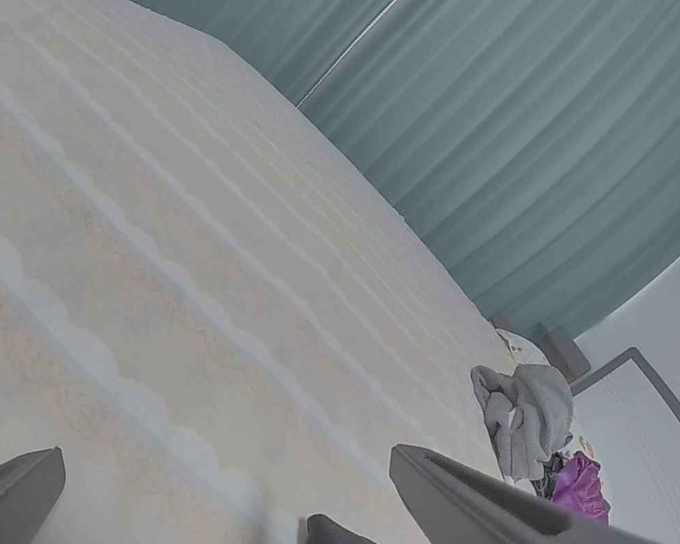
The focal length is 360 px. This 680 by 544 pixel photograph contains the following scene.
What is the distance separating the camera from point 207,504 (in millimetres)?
115

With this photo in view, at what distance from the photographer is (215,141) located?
0.35 meters

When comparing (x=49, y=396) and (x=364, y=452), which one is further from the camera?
(x=364, y=452)

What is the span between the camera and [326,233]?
43.3 centimetres

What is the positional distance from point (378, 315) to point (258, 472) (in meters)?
0.27

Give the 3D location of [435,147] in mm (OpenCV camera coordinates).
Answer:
(404, -502, 1461)

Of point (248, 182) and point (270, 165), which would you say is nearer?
point (248, 182)

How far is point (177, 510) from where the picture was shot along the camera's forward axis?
0.338 feet

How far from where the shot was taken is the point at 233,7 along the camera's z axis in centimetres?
128.9

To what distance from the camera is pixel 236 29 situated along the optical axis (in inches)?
52.15

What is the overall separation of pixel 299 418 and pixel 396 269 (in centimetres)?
45.7

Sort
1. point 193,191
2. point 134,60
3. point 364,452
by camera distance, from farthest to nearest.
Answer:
point 134,60 → point 193,191 → point 364,452

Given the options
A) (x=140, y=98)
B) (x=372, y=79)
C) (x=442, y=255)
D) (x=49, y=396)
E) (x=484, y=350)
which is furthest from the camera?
(x=442, y=255)

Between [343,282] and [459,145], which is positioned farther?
[459,145]

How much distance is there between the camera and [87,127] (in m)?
0.19

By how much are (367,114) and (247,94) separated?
855 millimetres

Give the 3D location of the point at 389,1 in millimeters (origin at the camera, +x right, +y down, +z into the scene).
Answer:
(258, -1053, 1256)

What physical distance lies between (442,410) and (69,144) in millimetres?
417

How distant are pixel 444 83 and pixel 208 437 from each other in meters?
1.55

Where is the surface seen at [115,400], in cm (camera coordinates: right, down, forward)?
(-8.1, 4.9, 11.0)

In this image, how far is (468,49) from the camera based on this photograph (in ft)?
4.29

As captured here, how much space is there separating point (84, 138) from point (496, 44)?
1.58 meters

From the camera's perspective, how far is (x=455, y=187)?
1512 millimetres
